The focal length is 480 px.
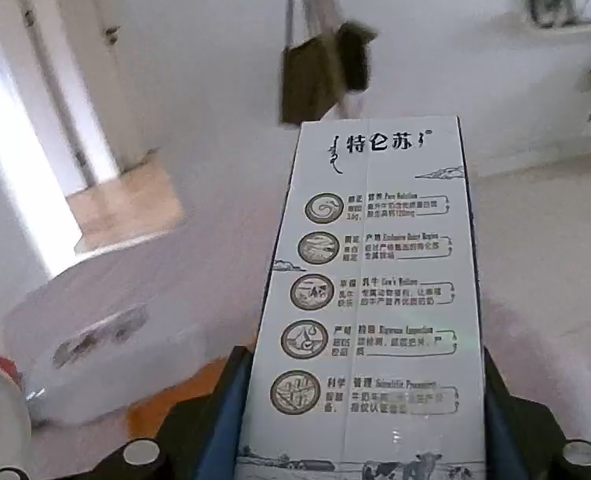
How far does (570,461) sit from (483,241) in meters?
1.543

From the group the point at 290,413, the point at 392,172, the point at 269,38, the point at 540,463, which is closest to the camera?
the point at 540,463

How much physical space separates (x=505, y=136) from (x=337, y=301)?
1874mm

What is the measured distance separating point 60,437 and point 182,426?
0.871ft

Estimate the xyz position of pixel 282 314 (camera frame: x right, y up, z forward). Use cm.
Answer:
(-0.3, -1.7, 11.4)

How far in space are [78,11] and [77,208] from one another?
1326 mm

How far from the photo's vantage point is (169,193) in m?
2.717

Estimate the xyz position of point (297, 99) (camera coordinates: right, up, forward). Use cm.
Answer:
(-0.2, 41.8, 140.4)

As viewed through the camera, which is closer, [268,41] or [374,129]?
[374,129]

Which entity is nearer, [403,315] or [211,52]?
[403,315]

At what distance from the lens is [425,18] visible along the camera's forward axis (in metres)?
1.521

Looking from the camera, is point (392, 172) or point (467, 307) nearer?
point (467, 307)

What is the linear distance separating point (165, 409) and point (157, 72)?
159.4 centimetres

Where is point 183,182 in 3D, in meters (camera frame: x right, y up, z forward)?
(-0.446, 0.225, 1.872)

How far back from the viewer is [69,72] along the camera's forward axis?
2841mm

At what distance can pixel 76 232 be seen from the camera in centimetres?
252.4

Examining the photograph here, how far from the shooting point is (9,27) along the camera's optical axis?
2.456m

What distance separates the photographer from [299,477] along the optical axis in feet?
0.300

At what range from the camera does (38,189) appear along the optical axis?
2169 mm

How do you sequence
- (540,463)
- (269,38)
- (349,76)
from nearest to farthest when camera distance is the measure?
(540,463) → (349,76) → (269,38)

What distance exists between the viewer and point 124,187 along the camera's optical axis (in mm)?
3070

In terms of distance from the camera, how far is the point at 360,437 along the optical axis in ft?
0.305
